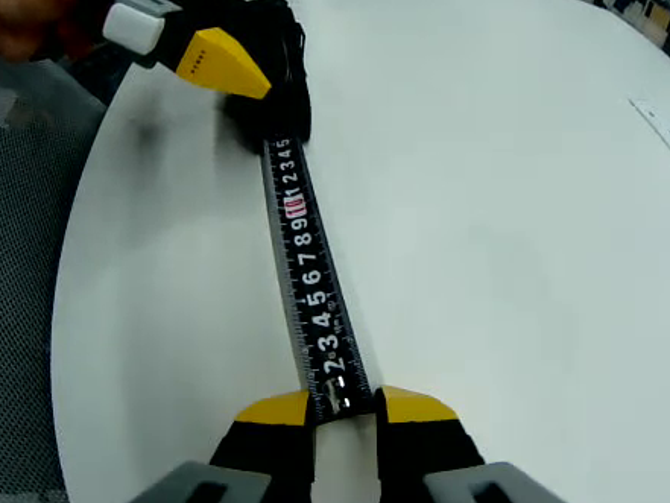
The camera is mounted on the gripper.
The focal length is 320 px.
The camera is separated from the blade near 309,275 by 14 centimetres.
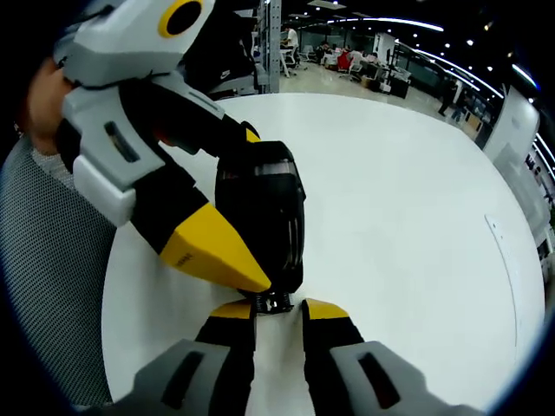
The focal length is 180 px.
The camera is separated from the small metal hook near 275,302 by 11 centimetres.
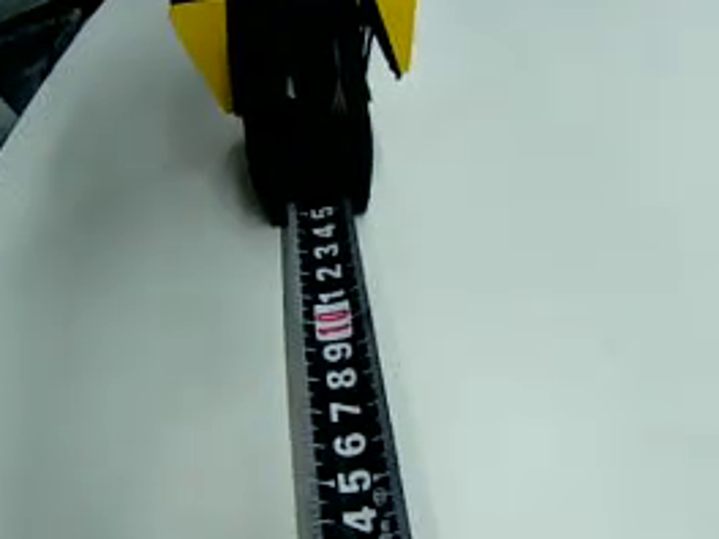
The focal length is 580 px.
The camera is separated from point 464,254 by 20 centimetres.
